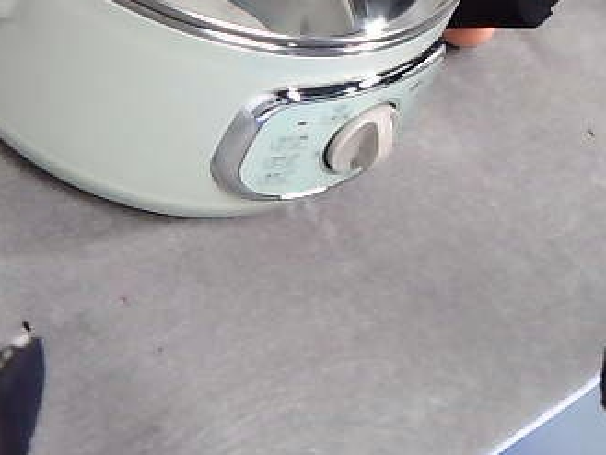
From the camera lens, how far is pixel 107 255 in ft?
1.316

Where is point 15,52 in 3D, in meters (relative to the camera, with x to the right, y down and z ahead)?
(-0.116, -0.071, 0.339)

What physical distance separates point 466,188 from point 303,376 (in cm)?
17.0

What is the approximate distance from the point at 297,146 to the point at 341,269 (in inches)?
3.94

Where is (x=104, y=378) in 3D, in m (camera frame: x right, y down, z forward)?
(-0.086, 0.065, 0.369)

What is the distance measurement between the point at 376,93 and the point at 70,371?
6.98 inches

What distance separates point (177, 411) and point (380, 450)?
96 millimetres

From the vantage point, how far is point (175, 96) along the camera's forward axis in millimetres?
328

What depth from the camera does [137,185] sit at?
37.5cm

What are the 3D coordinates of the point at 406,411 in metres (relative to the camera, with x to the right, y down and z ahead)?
(0.050, 0.089, 0.409)

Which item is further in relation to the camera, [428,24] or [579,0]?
[579,0]

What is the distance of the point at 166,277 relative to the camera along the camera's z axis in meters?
0.405

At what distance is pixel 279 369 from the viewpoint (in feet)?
1.307

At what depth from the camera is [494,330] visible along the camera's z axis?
45.3cm

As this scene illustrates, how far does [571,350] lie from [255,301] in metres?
0.182

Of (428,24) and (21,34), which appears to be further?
(428,24)

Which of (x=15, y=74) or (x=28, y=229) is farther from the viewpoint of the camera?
(x=28, y=229)

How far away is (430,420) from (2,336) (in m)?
0.201

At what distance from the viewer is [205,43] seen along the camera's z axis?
305 mm

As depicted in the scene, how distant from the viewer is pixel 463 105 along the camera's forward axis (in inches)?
21.31

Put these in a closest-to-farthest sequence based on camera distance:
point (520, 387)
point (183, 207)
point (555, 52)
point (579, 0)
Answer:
point (183, 207) < point (520, 387) < point (555, 52) < point (579, 0)

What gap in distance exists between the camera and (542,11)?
50.8cm

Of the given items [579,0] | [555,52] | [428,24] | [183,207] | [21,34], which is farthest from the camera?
[579,0]
